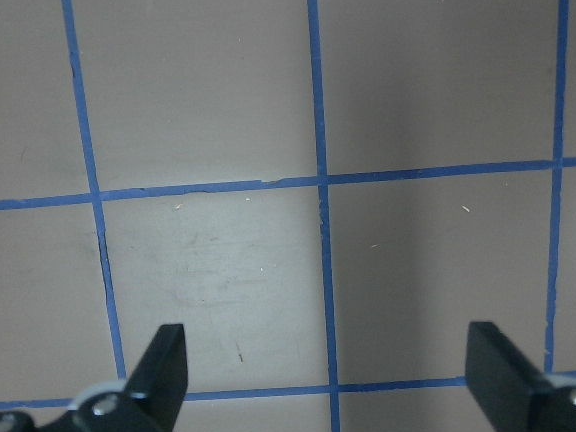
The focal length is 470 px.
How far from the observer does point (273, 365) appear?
526 millimetres

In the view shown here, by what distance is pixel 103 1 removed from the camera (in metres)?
0.458

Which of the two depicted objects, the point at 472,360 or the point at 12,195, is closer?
the point at 472,360

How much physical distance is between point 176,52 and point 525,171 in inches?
14.68

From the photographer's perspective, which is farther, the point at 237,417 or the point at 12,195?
the point at 237,417

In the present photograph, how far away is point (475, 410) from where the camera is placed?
0.529 metres

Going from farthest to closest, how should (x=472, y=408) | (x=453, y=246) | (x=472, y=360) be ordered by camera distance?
(x=472, y=408), (x=453, y=246), (x=472, y=360)

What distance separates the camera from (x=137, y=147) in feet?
1.589

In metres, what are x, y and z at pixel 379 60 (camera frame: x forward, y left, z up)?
(0.461, -0.090, 0.153)

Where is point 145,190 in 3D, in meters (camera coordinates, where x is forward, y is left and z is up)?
(0.492, 0.149, 0.027)

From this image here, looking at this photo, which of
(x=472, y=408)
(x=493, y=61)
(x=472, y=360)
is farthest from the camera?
(x=472, y=408)

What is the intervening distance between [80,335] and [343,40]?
425 mm

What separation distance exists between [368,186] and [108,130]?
0.273m

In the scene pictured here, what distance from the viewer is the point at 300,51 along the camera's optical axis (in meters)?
0.462

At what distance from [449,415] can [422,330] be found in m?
0.110

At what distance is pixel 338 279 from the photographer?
505 millimetres

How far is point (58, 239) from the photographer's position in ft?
1.658

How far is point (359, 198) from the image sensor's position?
0.487 metres

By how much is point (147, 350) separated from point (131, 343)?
0.437 meters

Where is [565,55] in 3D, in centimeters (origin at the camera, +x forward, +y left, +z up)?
(45.5, -27.2, 15.7)

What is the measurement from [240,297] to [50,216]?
22.0 cm

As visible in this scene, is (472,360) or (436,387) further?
(436,387)

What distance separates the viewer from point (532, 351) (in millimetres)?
514
